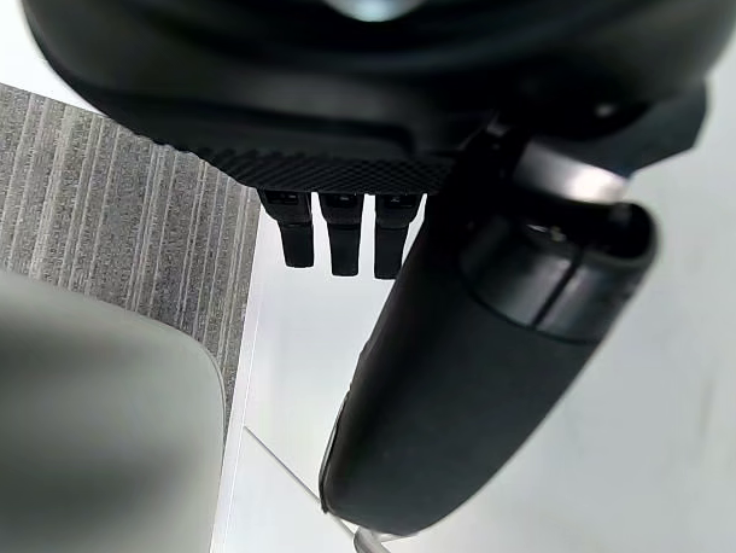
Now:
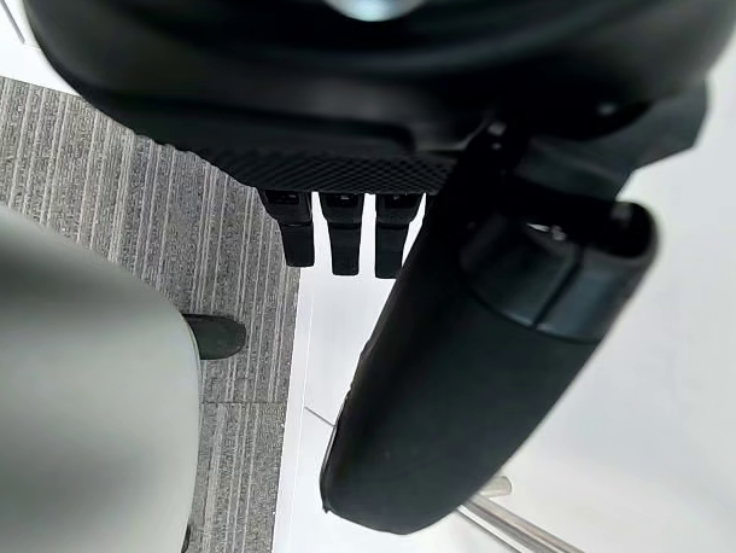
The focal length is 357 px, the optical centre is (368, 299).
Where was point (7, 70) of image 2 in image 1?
out of view
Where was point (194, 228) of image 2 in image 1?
[133, 231]
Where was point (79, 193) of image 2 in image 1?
[3, 188]
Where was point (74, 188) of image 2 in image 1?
out of view
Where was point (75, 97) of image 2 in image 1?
[10, 87]
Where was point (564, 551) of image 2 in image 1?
out of view
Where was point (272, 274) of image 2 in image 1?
[218, 283]
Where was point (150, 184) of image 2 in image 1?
[85, 182]
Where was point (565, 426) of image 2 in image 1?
hidden
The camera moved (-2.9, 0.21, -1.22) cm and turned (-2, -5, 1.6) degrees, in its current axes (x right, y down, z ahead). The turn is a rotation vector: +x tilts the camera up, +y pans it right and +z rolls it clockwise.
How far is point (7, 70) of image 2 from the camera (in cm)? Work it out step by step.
Match in image 1: out of view, so can't triangulate
Depth by eye ≈ 47.5 cm
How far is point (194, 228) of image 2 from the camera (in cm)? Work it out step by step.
Match in image 1: (133, 231)
Lens distortion: small
With the camera's turn undone = (133, 231) rotated by (2, 5, -1.6) degrees = (172, 228)
Disparity in x = 172 - 194 = -22 px
Pixels from centre = 172 - 368 = -196 px
Depth = (focal length × move right - pixels from centre × move ahead) / disparity = (357 × (-2.9) - (-196) × (-1.22)) / (-22) = (-1035.3 - 239.12) / (-22) = -1274.42 / (-22) = 57.9 cm
